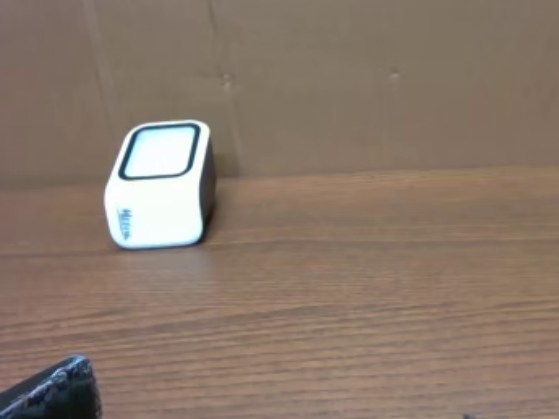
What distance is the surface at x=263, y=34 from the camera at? 58.5 cm
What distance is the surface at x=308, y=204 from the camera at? 57.6 cm
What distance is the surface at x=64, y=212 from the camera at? 63.0 cm
